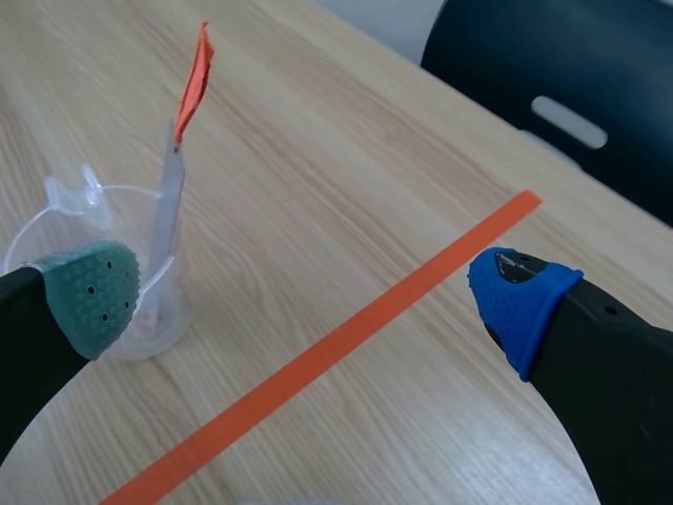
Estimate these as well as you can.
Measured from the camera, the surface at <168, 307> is 25.1 centimeters away.
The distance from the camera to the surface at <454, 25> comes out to 56.2 centimeters.
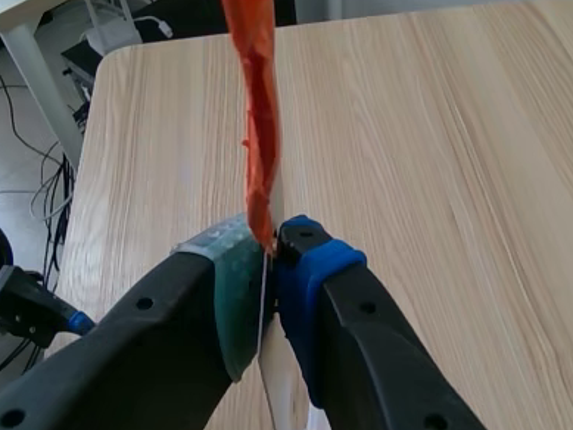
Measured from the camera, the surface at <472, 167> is 54.2 centimeters away.
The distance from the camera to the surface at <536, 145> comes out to 55.3 centimeters.
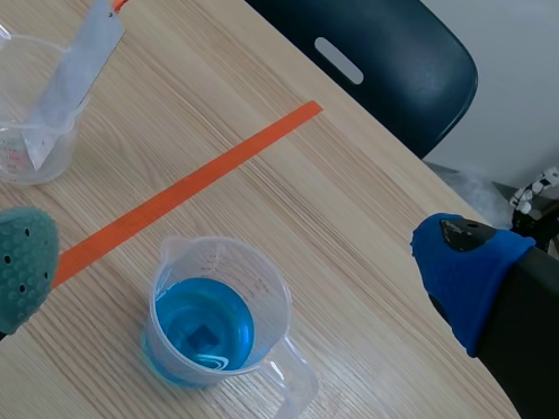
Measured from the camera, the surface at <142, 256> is 36.9 centimeters away.
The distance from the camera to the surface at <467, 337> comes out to 9.8 centimeters.
